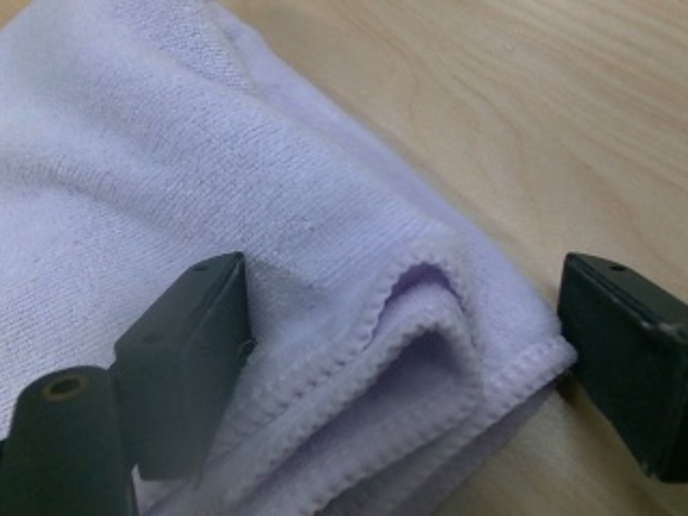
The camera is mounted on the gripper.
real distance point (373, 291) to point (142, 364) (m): 0.038
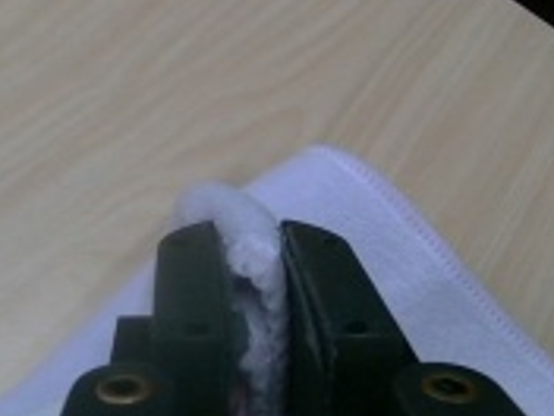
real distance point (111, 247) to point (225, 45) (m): 0.122
